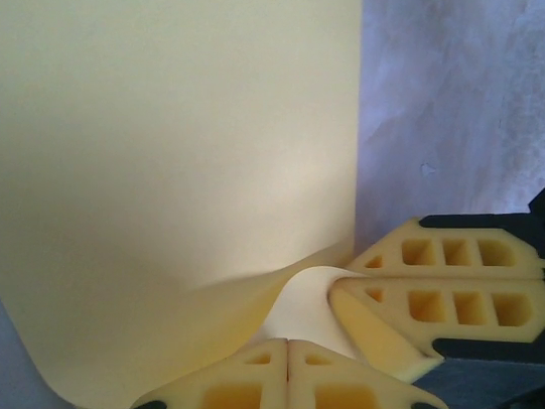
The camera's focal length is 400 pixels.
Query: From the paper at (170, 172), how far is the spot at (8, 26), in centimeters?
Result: That's roughly 3.7 centimeters.
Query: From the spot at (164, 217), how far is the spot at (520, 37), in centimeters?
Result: That's roughly 28.1 centimeters.
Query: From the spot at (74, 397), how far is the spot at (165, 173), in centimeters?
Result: That's roughly 4.9 centimeters.
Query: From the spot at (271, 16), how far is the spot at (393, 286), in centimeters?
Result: That's roughly 8.5 centimeters.
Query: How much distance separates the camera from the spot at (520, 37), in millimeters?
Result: Its depth is about 261 millimeters.
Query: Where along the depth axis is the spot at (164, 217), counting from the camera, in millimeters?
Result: Depth: 88 millimeters.
